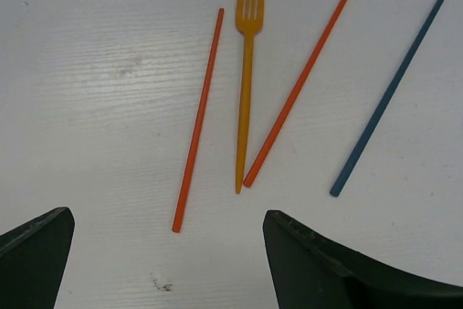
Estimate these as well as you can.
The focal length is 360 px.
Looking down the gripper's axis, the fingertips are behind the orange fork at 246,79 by 16 cm.
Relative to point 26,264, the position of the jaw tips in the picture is higher.
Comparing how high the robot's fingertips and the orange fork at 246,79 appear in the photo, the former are lower.
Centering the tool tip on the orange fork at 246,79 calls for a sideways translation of 6 cm right.
